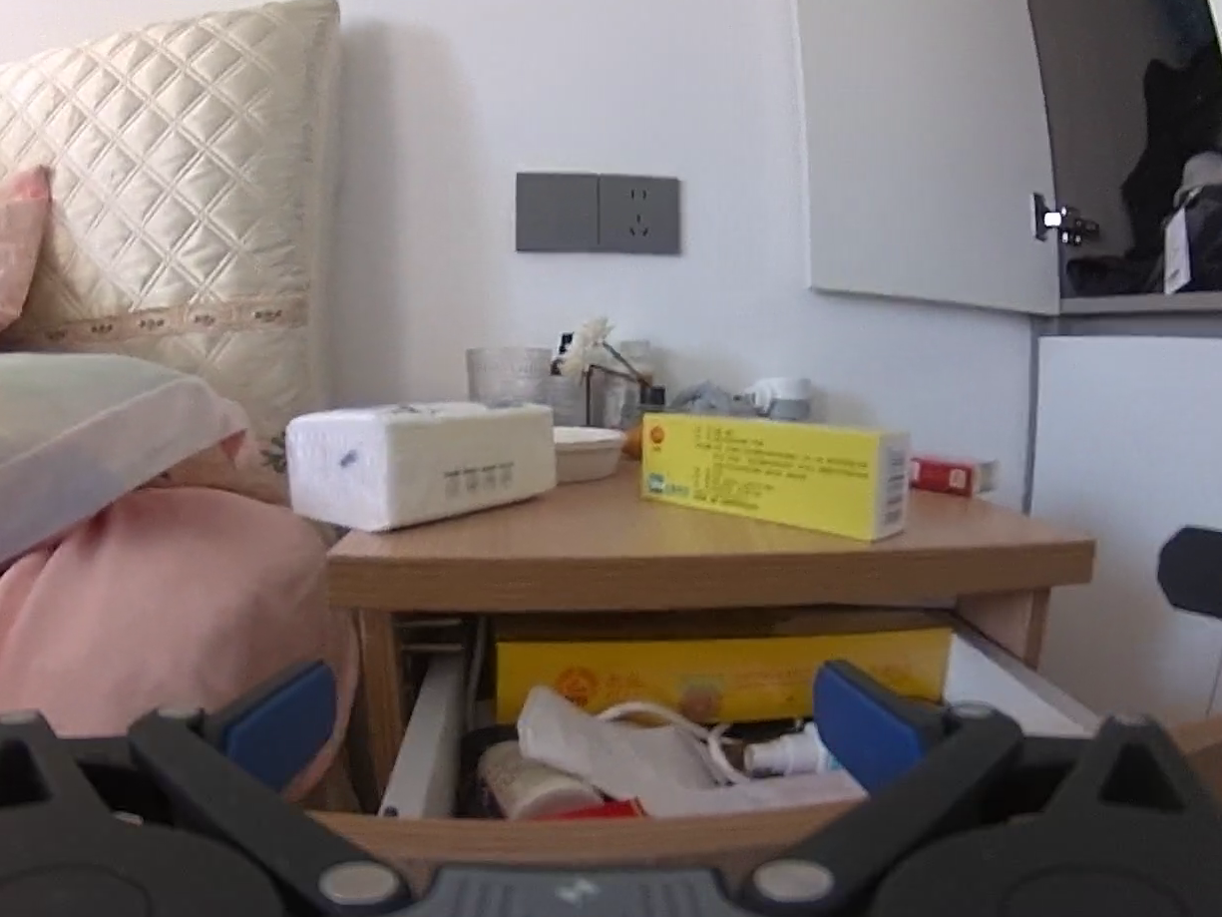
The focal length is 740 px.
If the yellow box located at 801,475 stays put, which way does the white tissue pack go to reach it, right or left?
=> right
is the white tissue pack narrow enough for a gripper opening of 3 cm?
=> no
